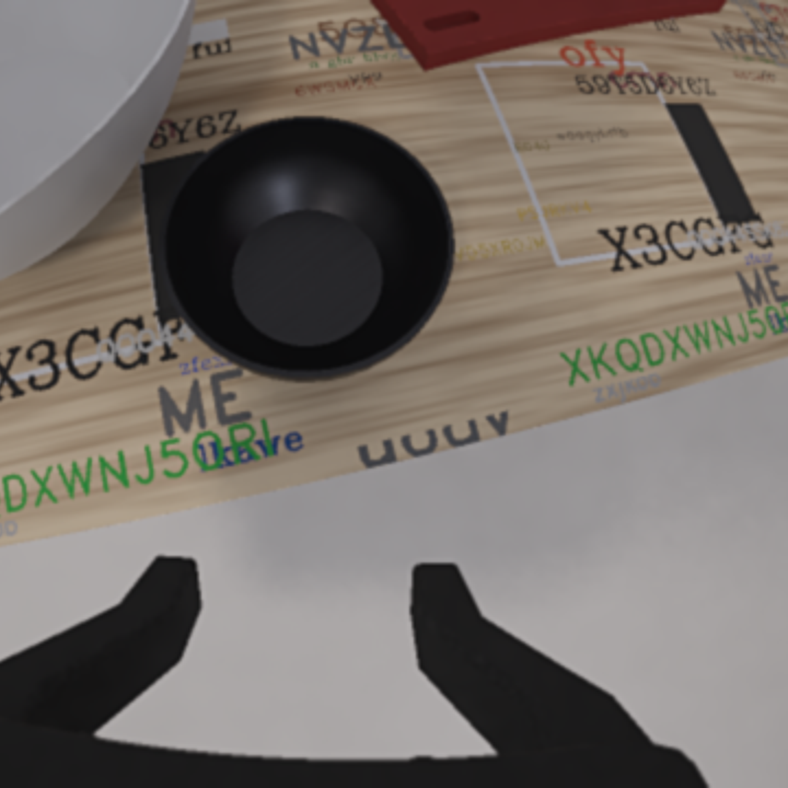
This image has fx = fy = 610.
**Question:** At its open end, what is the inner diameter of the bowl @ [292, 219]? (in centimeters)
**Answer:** 7.9

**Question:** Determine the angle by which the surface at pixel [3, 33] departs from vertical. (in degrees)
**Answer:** 35

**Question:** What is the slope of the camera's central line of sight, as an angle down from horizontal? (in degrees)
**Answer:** 75

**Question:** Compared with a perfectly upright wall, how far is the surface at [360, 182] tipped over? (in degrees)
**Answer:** 38

